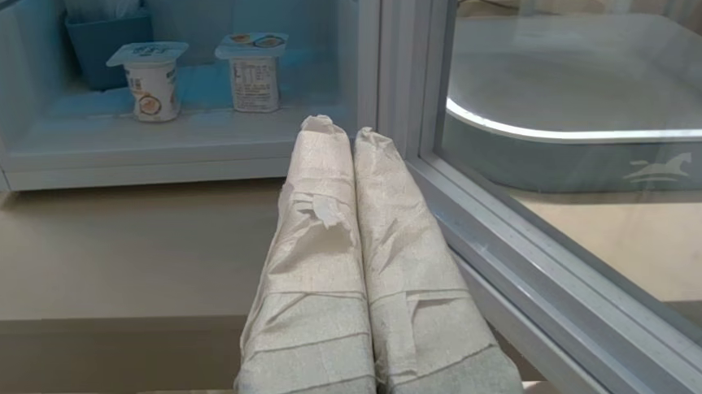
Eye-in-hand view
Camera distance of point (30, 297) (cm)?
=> Approx. 37.6 centimetres.
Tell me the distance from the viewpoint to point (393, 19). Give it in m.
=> Approx. 0.357 metres.
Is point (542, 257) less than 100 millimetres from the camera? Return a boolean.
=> False
